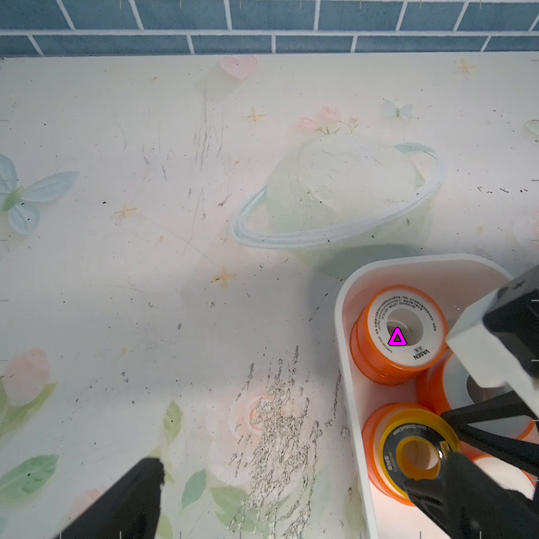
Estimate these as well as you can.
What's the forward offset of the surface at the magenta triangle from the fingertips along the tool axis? 6 inches
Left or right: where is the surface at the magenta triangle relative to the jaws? right
